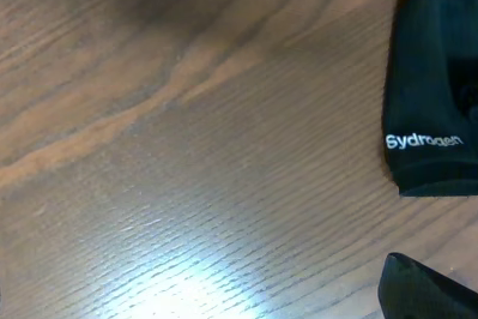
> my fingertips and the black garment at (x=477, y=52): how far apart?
24.9 centimeters.
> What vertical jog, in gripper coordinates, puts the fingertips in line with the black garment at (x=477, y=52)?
Up 2.5 centimeters.
